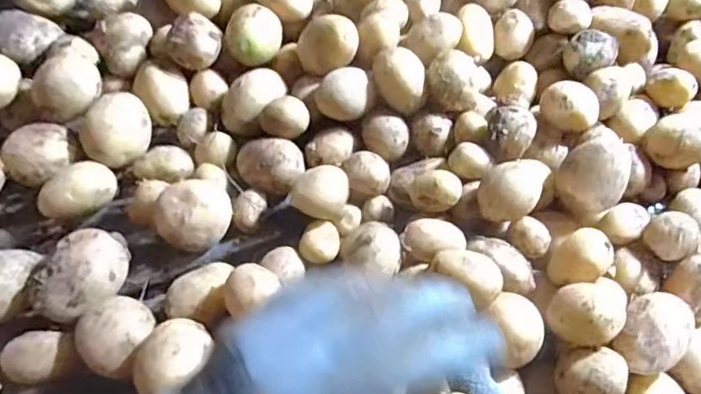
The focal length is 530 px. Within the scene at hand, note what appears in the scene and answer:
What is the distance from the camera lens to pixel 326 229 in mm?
419

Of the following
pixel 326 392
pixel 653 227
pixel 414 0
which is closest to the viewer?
pixel 326 392

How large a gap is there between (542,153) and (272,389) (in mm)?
315

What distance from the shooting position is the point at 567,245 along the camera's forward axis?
36.1cm

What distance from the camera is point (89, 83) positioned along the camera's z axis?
1.457 feet

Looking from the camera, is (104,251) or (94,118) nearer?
(104,251)

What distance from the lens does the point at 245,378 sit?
20.1cm

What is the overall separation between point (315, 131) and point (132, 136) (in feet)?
0.463

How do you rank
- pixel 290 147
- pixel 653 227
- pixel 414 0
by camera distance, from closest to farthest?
pixel 653 227 → pixel 290 147 → pixel 414 0

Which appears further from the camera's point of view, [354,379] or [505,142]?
[505,142]

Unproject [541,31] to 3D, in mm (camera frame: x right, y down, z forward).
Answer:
(182, -158, 485)

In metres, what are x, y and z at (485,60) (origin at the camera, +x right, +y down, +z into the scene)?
(0.124, -0.124, 0.472)

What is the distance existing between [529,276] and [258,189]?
8.60 inches

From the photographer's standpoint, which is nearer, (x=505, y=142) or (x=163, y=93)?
(x=505, y=142)

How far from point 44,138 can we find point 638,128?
1.588 ft

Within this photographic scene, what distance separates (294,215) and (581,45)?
0.938 ft

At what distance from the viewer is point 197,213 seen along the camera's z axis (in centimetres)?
41.0

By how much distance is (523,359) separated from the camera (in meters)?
0.330

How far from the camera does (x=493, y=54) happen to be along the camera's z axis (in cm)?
48.0

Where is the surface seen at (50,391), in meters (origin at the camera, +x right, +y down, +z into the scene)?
(-0.191, 0.126, 0.381)

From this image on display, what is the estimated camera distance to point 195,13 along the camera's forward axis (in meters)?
0.470

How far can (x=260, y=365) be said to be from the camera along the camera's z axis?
0.666 feet

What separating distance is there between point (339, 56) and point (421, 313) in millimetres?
285
